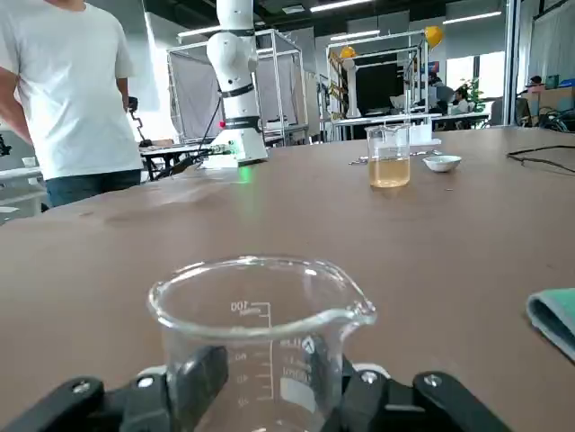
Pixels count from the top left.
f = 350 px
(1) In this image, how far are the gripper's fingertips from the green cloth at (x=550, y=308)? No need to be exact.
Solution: 6 in
